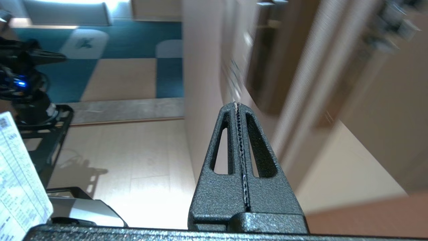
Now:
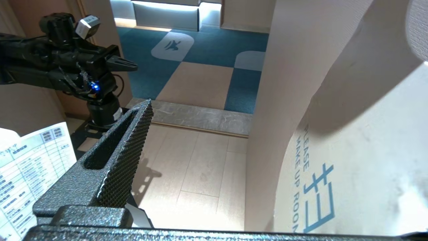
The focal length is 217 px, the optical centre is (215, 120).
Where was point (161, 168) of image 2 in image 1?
[105, 164]
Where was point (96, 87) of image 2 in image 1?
[21, 83]
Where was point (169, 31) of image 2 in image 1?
[75, 28]
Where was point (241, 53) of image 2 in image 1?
[160, 43]
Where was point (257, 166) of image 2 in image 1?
[196, 133]
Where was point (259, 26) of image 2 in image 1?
[172, 15]
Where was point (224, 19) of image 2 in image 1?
[136, 11]
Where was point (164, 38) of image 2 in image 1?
[72, 36]
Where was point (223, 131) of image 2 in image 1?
[160, 117]
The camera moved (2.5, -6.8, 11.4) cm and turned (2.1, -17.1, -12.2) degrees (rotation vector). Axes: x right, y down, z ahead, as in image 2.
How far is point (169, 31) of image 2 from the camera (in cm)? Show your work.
Same point in image 1: (75, 28)
Lens distortion: small
Corrected for the turn = (75, 28) rotated by (-2.1, 17.1, 12.2) degrees = (173, 30)
Parallax in x = 173 - 169 = 4 px, too small to triangulate
Depth by eye ≈ 283.1 cm
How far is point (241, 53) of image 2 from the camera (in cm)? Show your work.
Same point in image 1: (160, 43)
Lens distortion: small
Corrected for the turn = (160, 43) rotated by (-2.1, 17.1, 12.2) degrees = (242, 50)
Parallax in y = 50 - 53 = -3 px, too small to triangulate
Depth by eye ≈ 239.7 cm
